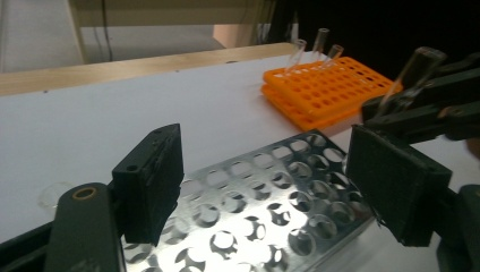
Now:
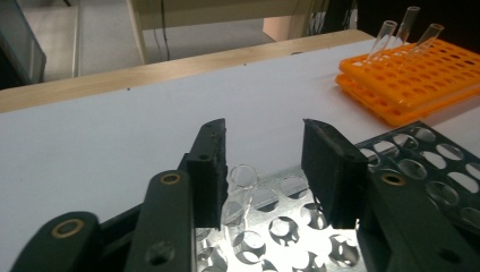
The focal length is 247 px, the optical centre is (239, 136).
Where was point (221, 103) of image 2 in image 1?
[148, 109]
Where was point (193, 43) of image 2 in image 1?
[139, 44]
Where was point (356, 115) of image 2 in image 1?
[276, 122]
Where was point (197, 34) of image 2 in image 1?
[145, 35]
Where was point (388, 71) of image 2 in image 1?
[304, 84]
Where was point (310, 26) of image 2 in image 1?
[258, 35]
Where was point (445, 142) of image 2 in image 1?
[332, 146]
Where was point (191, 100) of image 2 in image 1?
[117, 105]
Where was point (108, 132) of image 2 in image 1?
[14, 137]
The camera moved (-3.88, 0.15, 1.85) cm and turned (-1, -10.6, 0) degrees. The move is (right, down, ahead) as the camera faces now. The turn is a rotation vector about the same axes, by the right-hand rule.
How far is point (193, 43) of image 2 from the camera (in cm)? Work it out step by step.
Match in image 1: (139, 44)
Lens distortion: small
Corrected for the turn = (139, 44) rotated by (1, 10.6, 0) degrees = (189, 44)
Shift in x = 189 - 193 = -4 px, too small to triangulate
Depth ≈ 209.7 cm
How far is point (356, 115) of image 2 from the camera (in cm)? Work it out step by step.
Match in image 1: (276, 122)
Lens distortion: small
Corrected for the turn = (276, 122) rotated by (1, 10.6, 0) degrees = (325, 117)
Shift in x = 325 - 356 = -31 px
Pixels from centre = 325 - 239 = 86 px
Depth = (focal length · move right - pixels from centre · move ahead) / shift = (247 · (-3.88) - 86 · 1.85) / (-31) = (-958.36 - 159.1) / (-31) = -1117.46 / (-31) = 36.0 cm
